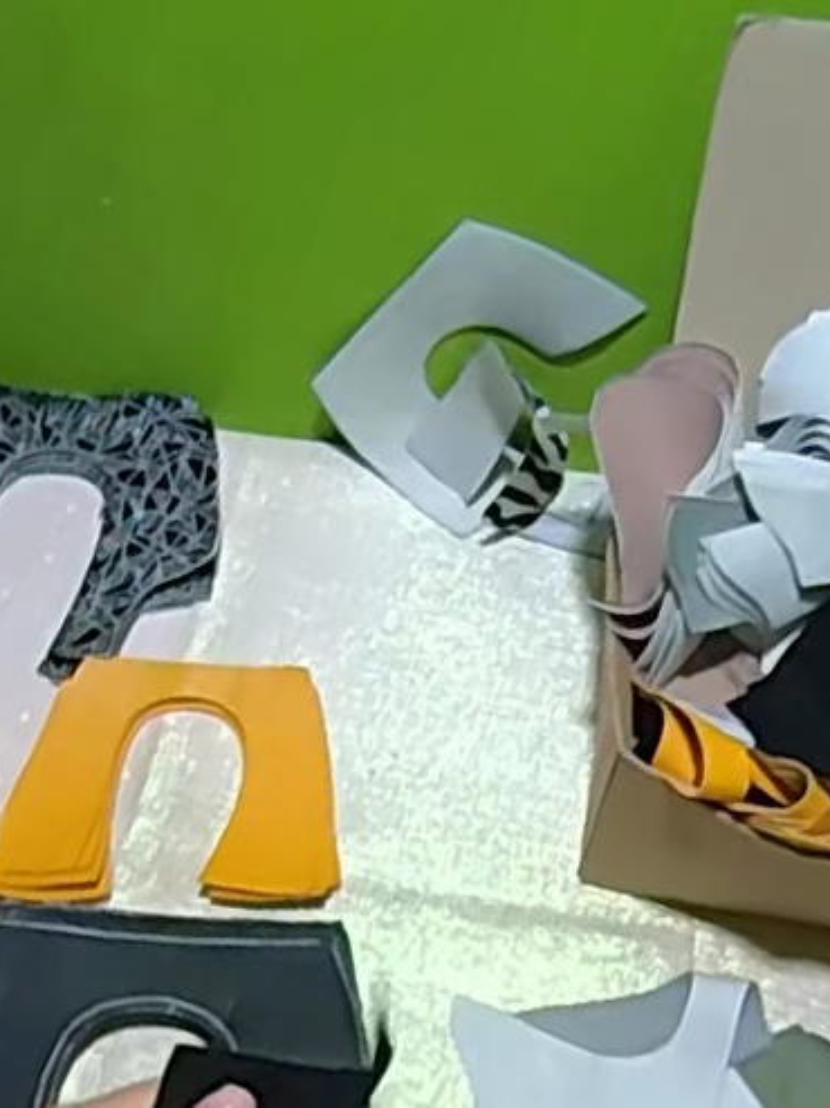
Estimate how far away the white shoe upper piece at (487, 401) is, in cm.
70.4
